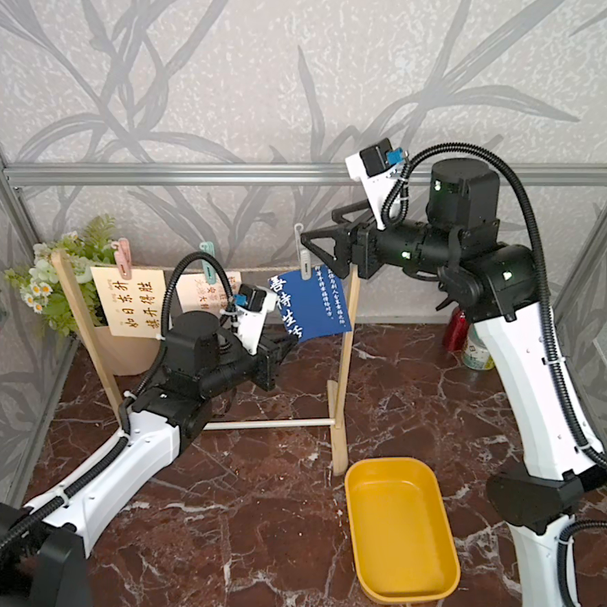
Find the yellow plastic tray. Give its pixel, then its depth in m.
(399, 495), 0.945 m
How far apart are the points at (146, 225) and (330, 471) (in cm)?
63.6
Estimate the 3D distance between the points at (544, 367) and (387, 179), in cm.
26.4
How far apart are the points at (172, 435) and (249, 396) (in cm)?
51.1
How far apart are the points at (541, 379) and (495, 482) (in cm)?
14.3
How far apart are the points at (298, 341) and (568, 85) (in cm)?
64.5
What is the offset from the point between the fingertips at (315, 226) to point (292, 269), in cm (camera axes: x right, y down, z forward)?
-3.0, 5.2, 2.5
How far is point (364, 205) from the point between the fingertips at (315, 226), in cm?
6.9
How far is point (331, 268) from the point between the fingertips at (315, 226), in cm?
8.1
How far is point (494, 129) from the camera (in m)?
0.920
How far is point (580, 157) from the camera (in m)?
0.960
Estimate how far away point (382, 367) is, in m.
1.151
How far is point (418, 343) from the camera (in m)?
1.192
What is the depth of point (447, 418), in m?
1.058
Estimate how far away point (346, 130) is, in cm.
91.9
